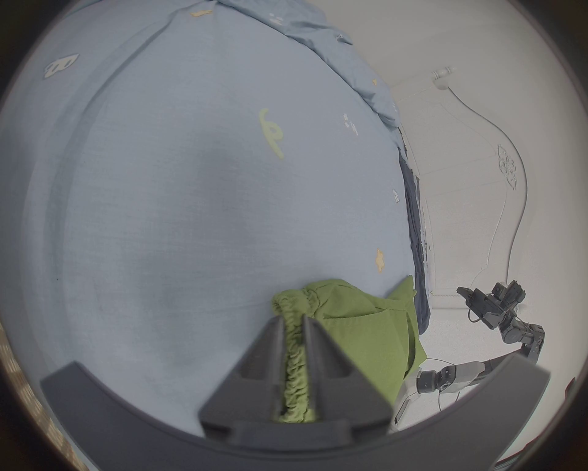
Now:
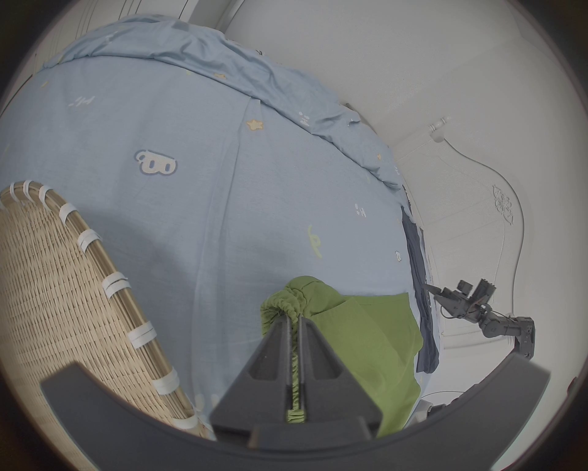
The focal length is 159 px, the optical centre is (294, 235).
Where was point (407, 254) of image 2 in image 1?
[404, 198]
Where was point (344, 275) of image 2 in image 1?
[326, 196]
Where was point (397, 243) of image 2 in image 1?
[394, 182]
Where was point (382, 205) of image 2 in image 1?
[377, 135]
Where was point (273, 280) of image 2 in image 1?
[166, 180]
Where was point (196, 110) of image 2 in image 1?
out of view
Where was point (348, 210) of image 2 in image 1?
[333, 116]
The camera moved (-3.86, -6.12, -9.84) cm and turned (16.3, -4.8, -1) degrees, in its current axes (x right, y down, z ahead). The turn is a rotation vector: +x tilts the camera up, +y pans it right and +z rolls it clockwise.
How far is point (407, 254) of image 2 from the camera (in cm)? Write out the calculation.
Same point in image 1: (404, 198)
Lens distortion: too large to triangulate
Estimated depth ≈ 52.7 cm
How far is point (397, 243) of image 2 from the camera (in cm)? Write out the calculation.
Same point in image 1: (394, 182)
Lens distortion: too large to triangulate
Estimated depth ≈ 48.3 cm
